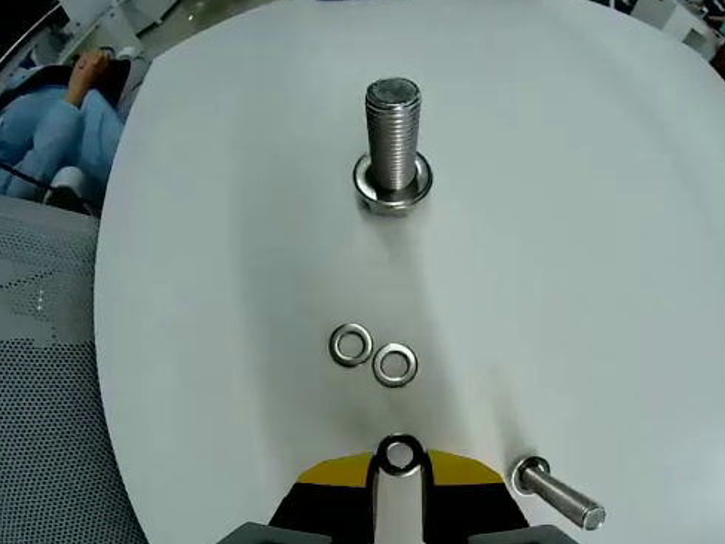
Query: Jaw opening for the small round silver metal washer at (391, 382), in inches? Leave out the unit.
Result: 0.7
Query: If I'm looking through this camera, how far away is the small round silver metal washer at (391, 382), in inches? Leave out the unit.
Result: 5.2
